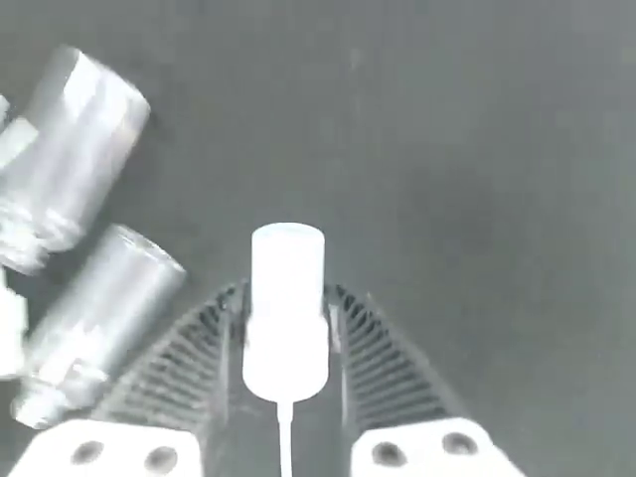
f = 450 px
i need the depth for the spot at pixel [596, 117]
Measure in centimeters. Looks like 32.1 centimeters.
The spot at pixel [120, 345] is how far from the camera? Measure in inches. It's about 9.4 inches away.
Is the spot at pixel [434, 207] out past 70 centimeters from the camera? no
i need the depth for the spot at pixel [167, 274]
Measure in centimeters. That's 23.7 centimeters.
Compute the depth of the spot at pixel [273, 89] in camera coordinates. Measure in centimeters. About 27.9 centimeters.
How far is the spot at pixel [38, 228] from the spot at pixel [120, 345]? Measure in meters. Roughly 0.074 meters in a straight line.
